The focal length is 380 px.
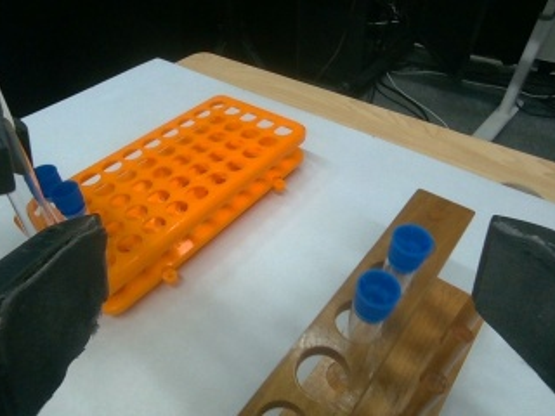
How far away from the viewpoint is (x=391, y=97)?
1.79 meters

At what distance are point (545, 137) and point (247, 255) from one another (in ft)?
5.31

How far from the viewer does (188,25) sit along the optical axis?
58.31 inches

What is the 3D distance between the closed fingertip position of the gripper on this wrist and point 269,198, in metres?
0.25

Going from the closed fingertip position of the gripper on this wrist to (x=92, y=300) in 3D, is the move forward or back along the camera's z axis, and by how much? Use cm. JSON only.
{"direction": "back", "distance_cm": 3.6}

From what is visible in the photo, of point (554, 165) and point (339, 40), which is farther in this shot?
point (339, 40)

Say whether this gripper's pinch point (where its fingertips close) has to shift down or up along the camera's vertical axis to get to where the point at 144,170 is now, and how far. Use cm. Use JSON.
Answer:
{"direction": "up", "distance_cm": 3.9}

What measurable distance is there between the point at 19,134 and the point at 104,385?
17.3 cm

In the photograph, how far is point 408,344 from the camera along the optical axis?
0.24 meters

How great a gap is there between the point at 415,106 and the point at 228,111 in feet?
4.99

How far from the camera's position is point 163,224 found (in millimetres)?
286

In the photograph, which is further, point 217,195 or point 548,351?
point 217,195

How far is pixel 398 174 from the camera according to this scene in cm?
38.7

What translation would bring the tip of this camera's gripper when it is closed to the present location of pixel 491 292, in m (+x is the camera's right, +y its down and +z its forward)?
(0.046, 0.012, -0.028)

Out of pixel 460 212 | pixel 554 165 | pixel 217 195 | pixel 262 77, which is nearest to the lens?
pixel 460 212

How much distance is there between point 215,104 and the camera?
412 mm

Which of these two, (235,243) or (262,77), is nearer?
(235,243)

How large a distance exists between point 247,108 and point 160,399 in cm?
28.1

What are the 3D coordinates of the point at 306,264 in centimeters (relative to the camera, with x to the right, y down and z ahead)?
(2.3, 4.5, 30.7)

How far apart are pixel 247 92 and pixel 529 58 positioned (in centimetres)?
135.6

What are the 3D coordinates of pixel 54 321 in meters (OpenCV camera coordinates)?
(-0.040, 0.020, 0.064)

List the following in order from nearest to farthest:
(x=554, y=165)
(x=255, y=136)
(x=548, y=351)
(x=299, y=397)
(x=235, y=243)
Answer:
(x=548, y=351) < (x=299, y=397) < (x=235, y=243) < (x=255, y=136) < (x=554, y=165)

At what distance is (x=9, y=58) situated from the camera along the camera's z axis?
2.948 feet

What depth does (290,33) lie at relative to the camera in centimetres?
154.8

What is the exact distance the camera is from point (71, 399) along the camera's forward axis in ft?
0.76

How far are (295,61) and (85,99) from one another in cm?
124.8

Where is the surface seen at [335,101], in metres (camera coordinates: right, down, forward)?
(0.081, -0.150, 0.536)
